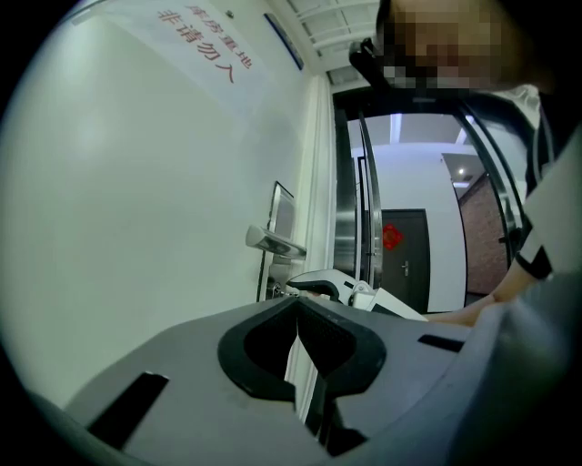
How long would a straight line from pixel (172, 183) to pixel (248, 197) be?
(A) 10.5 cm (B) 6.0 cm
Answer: A
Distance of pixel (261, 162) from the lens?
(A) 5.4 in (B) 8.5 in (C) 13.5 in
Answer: B
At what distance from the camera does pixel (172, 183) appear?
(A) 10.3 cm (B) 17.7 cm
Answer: A
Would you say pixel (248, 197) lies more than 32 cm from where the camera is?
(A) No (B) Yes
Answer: A
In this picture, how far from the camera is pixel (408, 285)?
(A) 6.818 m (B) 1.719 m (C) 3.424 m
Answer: C
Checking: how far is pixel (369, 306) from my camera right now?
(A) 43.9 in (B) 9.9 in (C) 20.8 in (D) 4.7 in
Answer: D
